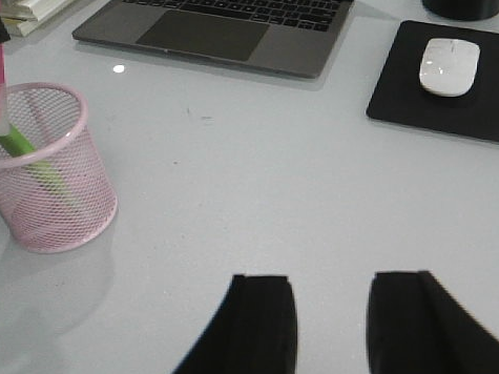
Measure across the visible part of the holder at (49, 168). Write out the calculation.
True span ~ 12.8 cm
Edge pixels: (13, 86), (70, 249)
Apparent span = sqrt((70 - 13)**2 + (249 - 86)**2) = 173 px
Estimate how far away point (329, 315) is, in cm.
36.5
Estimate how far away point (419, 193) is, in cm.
44.9
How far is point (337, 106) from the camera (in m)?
0.537
